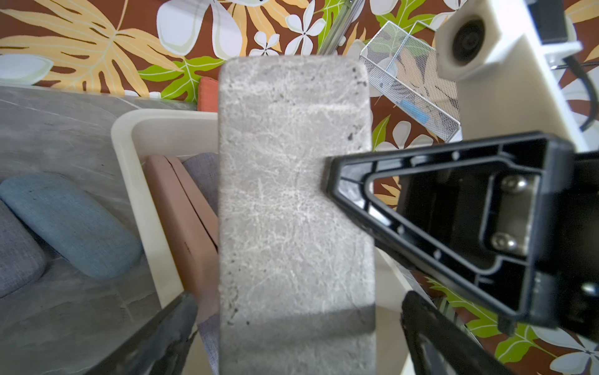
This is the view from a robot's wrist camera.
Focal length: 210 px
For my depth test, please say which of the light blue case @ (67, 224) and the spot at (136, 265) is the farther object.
the spot at (136, 265)

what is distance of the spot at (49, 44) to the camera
347 millimeters

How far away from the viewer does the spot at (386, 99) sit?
597 millimeters

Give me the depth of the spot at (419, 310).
83 millimeters

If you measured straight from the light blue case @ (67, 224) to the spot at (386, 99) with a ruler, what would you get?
681 millimeters

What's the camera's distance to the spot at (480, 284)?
73 millimeters

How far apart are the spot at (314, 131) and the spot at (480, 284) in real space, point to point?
77 millimeters

